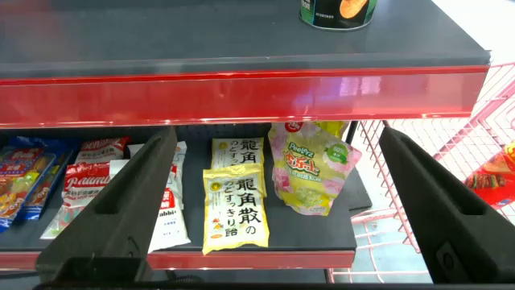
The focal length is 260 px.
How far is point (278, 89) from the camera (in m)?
0.203
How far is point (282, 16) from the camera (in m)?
0.259
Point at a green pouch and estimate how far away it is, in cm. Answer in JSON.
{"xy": [310, 173], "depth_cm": 46.1}
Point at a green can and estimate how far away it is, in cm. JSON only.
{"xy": [338, 12], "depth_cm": 22.0}
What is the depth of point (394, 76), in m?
0.201
